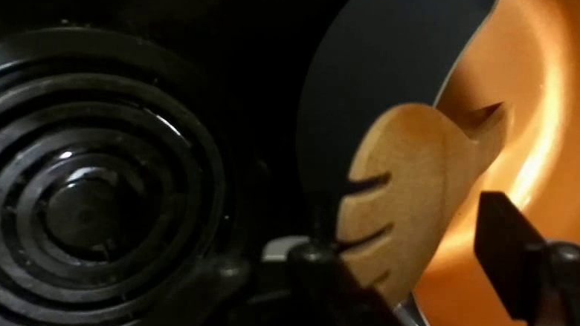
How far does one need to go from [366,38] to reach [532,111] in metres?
0.20

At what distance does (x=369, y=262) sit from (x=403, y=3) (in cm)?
13.7

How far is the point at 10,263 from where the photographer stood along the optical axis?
273 mm

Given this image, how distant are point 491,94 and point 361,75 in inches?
6.88

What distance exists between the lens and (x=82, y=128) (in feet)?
0.88

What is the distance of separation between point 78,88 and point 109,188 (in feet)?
0.17

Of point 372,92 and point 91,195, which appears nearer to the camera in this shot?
point 372,92

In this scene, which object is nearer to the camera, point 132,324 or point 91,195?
point 91,195

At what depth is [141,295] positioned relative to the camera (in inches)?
12.12

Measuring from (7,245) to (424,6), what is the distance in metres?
0.23

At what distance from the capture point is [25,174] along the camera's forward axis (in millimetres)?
264

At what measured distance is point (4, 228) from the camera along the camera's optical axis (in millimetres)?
267

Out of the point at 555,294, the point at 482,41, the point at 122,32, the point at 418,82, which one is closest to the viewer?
the point at 555,294

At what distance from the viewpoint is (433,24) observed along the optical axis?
21.9 centimetres

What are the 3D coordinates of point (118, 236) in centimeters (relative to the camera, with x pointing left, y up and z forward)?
(9.1, -3.9, 29.2)

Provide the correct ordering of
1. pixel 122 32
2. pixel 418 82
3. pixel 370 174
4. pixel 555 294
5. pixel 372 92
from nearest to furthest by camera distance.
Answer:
pixel 555 294 → pixel 370 174 → pixel 418 82 → pixel 372 92 → pixel 122 32

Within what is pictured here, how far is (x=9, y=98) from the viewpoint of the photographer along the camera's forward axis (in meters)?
0.25

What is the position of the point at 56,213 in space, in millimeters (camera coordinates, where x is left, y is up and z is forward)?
(116, -25, 276)

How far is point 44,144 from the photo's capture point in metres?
0.26

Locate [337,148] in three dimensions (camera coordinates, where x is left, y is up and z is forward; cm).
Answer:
(-2.3, 0.7, 25.5)

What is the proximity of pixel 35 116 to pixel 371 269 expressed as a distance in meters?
0.18

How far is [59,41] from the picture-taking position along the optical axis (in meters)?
0.26

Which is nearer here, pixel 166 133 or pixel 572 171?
pixel 166 133
